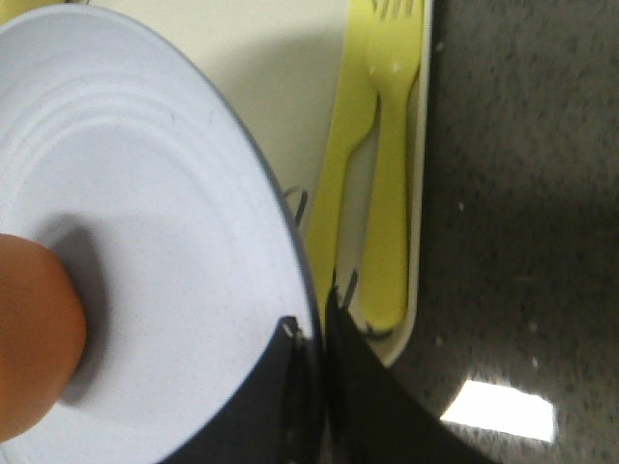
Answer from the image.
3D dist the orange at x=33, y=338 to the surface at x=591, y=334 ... 7.7 inches
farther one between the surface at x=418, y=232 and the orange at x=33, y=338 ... The surface at x=418, y=232
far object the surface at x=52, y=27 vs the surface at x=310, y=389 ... The surface at x=52, y=27
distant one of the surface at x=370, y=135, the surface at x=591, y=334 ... The surface at x=370, y=135
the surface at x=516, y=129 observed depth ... 8.1 inches
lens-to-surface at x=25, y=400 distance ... 5.6 inches
